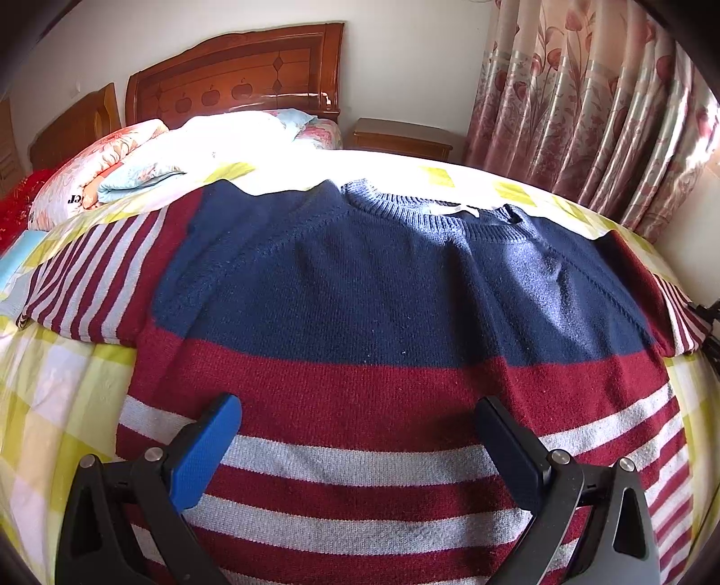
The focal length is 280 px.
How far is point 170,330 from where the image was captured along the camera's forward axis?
0.119 m

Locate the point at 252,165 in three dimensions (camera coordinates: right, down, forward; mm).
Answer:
(-121, -170, 269)

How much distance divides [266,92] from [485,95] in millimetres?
1129

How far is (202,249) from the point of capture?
0.505ft

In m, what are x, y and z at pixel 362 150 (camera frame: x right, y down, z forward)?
(0.019, -0.768, 1.142)

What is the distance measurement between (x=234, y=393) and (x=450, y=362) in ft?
0.316

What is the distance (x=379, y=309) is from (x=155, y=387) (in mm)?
118

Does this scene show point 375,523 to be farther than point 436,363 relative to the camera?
No

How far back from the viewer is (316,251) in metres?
0.162

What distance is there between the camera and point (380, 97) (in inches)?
46.58

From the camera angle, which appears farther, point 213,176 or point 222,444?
point 213,176

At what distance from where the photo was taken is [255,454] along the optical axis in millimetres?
91

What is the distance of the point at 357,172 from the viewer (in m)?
0.259

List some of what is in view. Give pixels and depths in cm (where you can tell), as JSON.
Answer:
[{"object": "wooden headboard", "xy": [238, 76]}, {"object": "knit sweater", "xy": [383, 306], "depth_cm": 13.9}, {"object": "nightstand", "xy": [400, 137], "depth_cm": 107.8}]

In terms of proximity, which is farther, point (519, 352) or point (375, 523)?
point (519, 352)

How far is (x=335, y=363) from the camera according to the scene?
118 mm

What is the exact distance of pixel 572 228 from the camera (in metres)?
0.246

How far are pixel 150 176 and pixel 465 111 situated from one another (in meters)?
1.535
